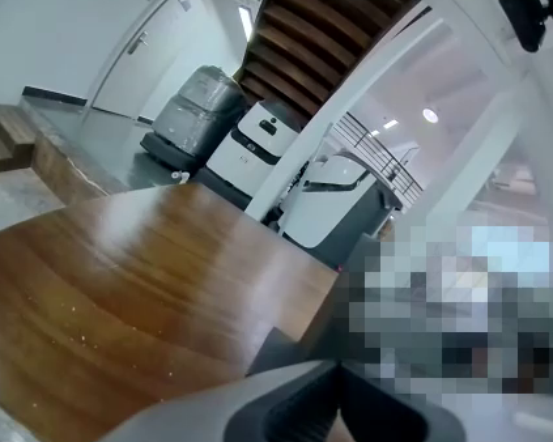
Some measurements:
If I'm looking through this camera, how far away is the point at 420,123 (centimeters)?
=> 504.1 centimeters
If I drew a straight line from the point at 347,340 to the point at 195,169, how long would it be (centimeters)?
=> 215.9 centimeters
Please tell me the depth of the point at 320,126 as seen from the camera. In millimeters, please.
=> 1097 millimeters
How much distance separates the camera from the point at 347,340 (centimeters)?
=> 12.3 centimeters
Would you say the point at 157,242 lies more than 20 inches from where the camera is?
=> No
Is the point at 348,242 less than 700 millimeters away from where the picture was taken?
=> No
